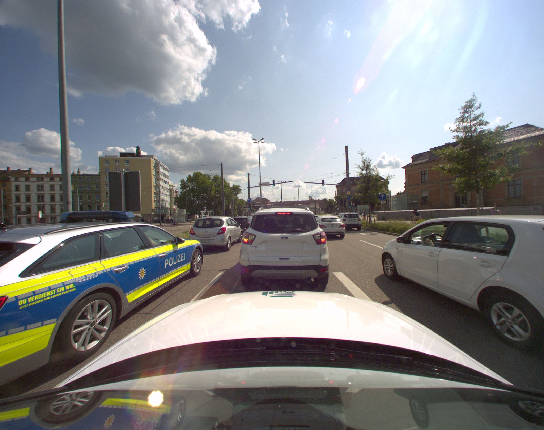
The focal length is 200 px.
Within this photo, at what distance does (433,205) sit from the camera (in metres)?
40.7

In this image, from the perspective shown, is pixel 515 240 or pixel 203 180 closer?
pixel 515 240

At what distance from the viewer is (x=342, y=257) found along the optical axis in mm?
7037

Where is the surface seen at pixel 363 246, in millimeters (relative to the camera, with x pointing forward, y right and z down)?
(9387, 4049, 1505)

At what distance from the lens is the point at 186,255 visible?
4.52 meters

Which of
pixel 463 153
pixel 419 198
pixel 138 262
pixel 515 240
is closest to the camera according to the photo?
pixel 515 240

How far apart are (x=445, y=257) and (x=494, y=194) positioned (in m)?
44.0

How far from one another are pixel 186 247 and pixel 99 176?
86.0 metres

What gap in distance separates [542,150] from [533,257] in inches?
1730

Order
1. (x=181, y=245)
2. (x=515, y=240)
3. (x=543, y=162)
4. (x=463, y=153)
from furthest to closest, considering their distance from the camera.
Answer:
(x=543, y=162), (x=463, y=153), (x=181, y=245), (x=515, y=240)

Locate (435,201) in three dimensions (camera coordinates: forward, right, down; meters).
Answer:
(40.23, 31.64, -2.49)

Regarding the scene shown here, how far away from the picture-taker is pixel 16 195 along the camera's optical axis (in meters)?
63.2

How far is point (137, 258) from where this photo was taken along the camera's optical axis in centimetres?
299

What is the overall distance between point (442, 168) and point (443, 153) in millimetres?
732

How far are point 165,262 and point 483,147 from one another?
12.2 m

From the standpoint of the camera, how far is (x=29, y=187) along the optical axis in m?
63.9

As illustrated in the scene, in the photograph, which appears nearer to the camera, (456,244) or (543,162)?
(456,244)

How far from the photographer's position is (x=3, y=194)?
205 feet

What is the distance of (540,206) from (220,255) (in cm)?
4434

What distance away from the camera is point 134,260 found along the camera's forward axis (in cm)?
297

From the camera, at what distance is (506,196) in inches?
1240

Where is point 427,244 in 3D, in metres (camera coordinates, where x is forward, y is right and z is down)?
(3.91, 2.92, 0.57)

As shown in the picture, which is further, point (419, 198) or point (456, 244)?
point (419, 198)
